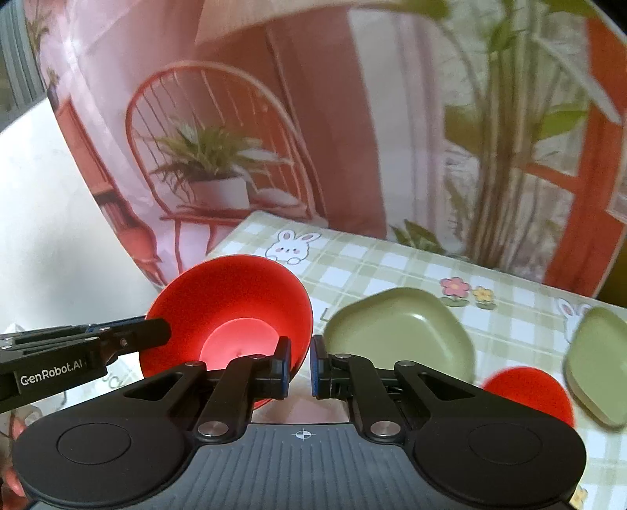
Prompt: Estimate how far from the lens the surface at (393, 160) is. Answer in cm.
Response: 38.0

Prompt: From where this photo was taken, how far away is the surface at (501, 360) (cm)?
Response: 26.8

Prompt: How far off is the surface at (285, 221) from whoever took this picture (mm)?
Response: 550

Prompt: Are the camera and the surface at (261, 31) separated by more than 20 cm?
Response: yes

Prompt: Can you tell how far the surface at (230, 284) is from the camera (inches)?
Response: 8.1

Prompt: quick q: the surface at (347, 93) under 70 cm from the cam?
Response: yes

